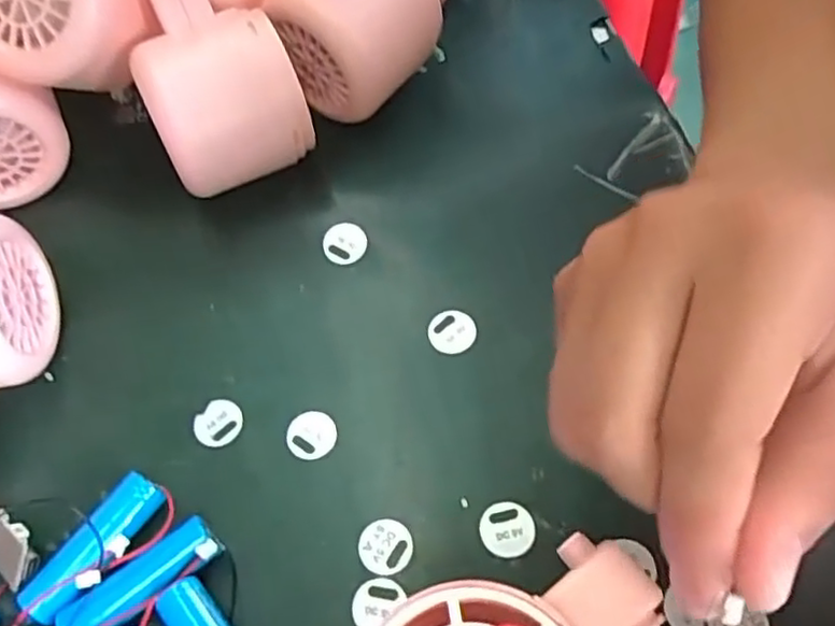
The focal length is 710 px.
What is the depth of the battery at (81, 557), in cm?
22.2
